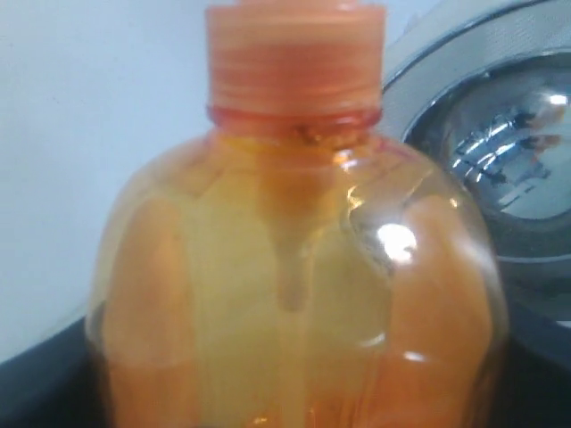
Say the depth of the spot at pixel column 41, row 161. I'd estimate 40.9 centimeters.
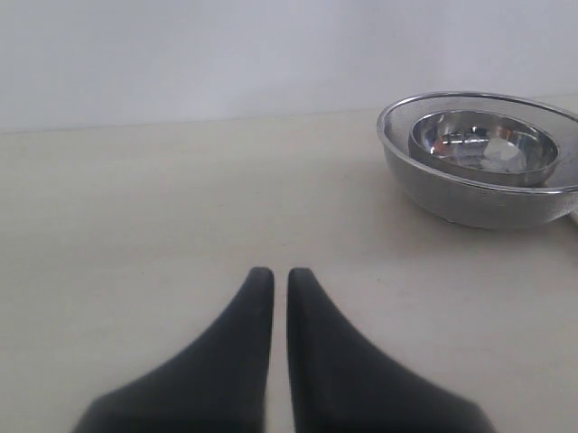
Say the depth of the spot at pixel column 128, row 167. I'd estimate 56.7 centimeters.
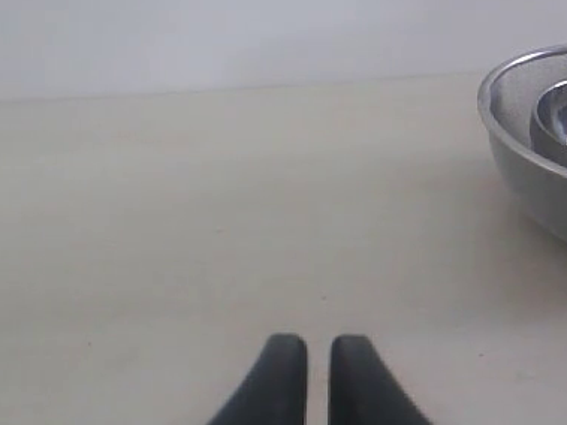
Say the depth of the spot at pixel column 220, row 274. I'd estimate 44.8 centimeters.
